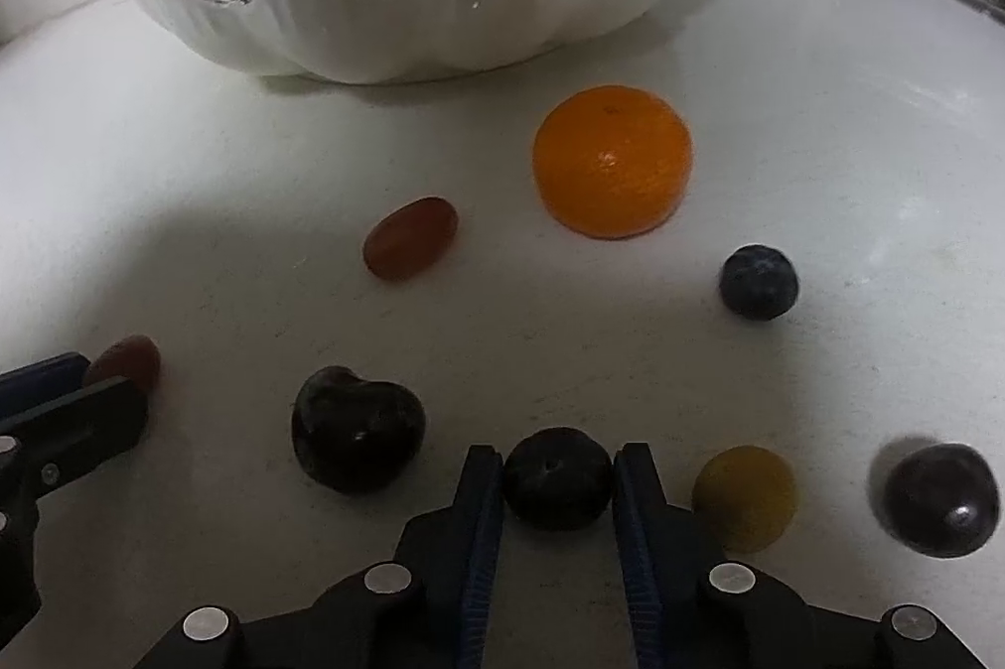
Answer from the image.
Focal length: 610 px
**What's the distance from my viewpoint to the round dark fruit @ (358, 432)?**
Approximately 4.6 inches.

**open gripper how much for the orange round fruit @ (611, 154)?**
Approximately 1.7 inches.

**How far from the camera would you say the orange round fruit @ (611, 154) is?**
Approximately 6.3 inches.

